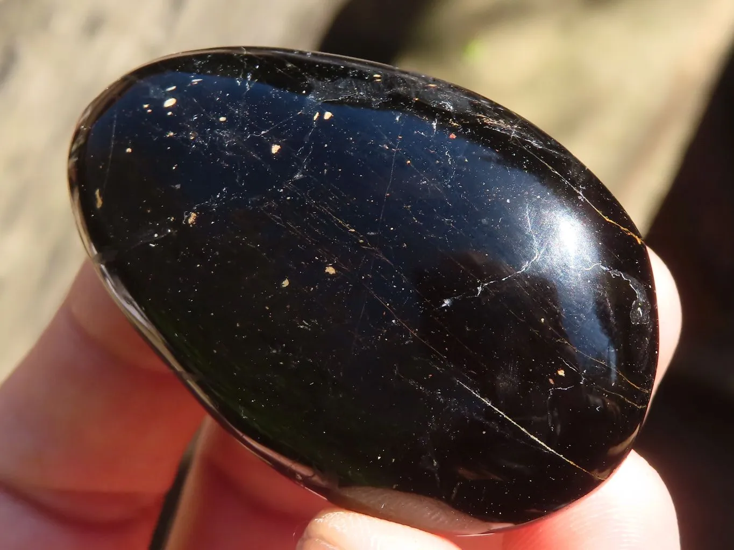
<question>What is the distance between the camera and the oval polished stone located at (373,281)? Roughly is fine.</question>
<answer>The camera is 9 cm from the oval polished stone located at (373,281).</answer>
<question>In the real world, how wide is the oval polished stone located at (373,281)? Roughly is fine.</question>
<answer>4 cm wide.</answer>
